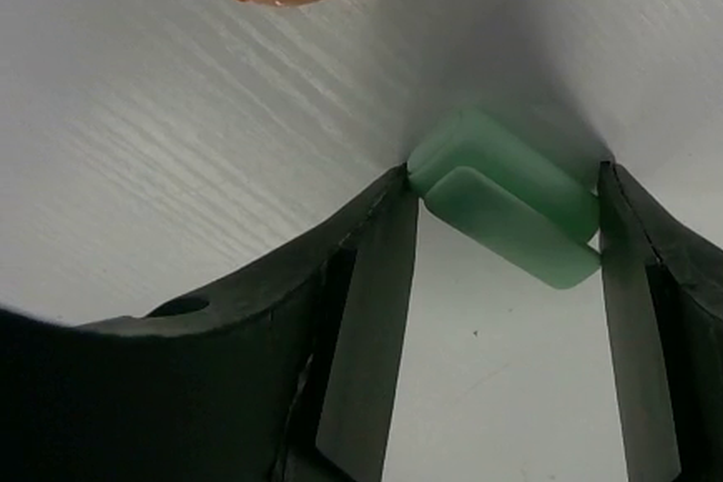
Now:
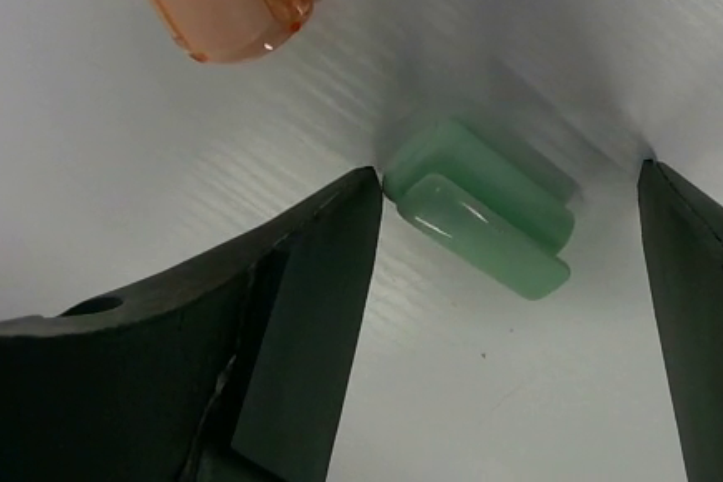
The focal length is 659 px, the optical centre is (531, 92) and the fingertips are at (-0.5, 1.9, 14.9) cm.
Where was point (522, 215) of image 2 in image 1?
[556, 205]
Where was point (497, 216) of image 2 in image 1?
[530, 208]
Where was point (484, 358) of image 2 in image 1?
[475, 336]
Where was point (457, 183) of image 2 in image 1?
[489, 176]
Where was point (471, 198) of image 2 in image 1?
[503, 191]
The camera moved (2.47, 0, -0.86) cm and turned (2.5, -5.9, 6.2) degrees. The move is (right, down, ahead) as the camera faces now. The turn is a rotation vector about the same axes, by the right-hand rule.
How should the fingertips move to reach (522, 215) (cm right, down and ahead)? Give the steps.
In image 1: (556, 205)
Lens distortion: small
Without the rotation = (556, 205) rotated by (-2.5, 5.9, -6.2) degrees = (639, 229)
Parallax in x = 639 - 522 = 117 px
Pixels from centre = 639 - 531 = 108 px
Depth = (focal length * move right - pixels from centre * move ahead) / parallax = (659 * 2.47 - 108 * (-0.86)) / 117 = (1627.73 - (-92.88)) / 117 = 1720.61 / 117 = 14.7 cm
Right of the camera = (x - centre x) * depth / focal length = (522 - 531) * 14.7 / 659 = -0.2 cm
Down from the camera = (y - centre y) * depth / focal length = (215 - 92) * 14.7 / 659 = 2.7 cm
From the fingertips = (right, down, depth) - fingertips = (-0.2, 2.7, 14.7) - (-0.5, 1.9, 14.9) = (0.3, 0.8, -0.2) cm
Between the fingers? yes
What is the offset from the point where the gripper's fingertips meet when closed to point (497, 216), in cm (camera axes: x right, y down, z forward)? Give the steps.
In image 1: (530, 208)
Lens distortion: small
Without the rotation = (530, 208) rotated by (-2.5, 5.9, -6.2) degrees = (613, 234)
Parallax in x = 613 - 497 = 116 px
Pixels from centre = 613 - 531 = 82 px
Depth = (focal length * move right - pixels from centre * move ahead) / parallax = (659 * 2.47 - 82 * (-0.86)) / 116 = (1627.73 - (-70.52)) / 116 = 1698.25 / 116 = 14.6 cm
Right of the camera = (x - centre x) * depth / focal length = (497 - 531) * 14.6 / 659 = -0.8 cm
Down from the camera = (y - centre y) * depth / focal length = (216 - 92) * 14.6 / 659 = 2.7 cm
From the fingertips = (right, down, depth) - fingertips = (-0.8, 2.7, 14.6) - (-0.5, 1.9, 14.9) = (-0.3, 0.8, -0.3) cm
Between the fingers? yes
